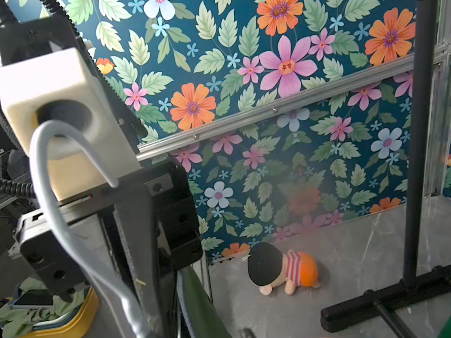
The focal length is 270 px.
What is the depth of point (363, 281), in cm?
66.9
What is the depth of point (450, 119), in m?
0.719
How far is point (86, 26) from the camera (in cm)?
61.9
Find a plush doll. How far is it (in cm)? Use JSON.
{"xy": [274, 267], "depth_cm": 69.7}
